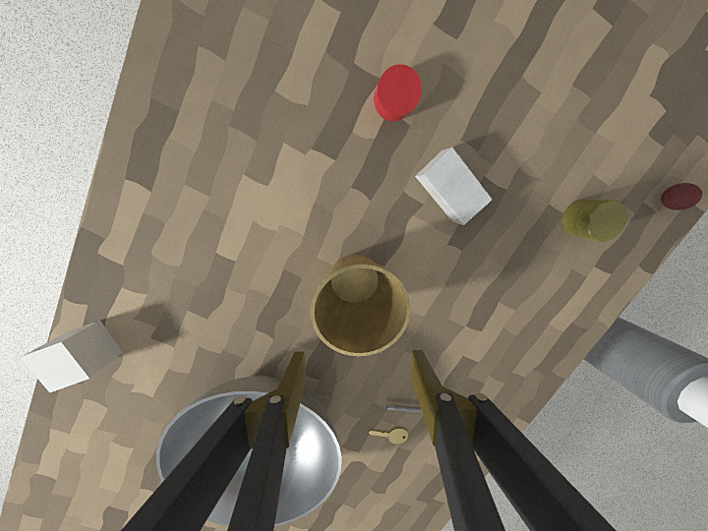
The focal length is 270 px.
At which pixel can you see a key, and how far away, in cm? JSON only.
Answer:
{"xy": [392, 435], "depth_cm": 34.4}

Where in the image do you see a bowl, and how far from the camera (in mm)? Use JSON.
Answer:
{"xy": [303, 456], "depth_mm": 322}

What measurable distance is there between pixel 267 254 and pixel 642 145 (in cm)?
38.3

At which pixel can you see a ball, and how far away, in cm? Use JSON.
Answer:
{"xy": [681, 196], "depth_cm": 26.0}

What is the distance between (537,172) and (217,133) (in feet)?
0.992

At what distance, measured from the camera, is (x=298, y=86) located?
23.4 cm

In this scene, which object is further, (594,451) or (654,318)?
(594,451)

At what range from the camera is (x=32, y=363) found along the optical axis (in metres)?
0.245

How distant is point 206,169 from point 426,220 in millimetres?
213

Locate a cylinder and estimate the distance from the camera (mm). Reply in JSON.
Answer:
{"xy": [595, 218], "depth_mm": 250}

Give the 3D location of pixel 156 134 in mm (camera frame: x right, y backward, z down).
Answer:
(-172, -237, -115)

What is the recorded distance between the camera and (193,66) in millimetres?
225

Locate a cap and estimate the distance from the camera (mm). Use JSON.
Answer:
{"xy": [397, 92], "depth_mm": 219}

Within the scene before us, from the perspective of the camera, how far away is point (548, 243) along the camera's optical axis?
0.288 m

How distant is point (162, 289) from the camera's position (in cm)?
27.6

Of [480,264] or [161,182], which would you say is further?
[480,264]

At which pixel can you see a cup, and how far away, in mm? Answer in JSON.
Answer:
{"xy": [360, 307], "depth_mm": 280}

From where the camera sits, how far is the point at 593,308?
31.4 centimetres

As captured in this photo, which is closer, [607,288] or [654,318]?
[607,288]

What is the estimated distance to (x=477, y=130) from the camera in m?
0.252

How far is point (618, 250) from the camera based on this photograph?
295 mm

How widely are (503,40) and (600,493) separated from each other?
2518mm

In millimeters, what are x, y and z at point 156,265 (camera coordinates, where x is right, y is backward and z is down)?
(-195, -269, 0)
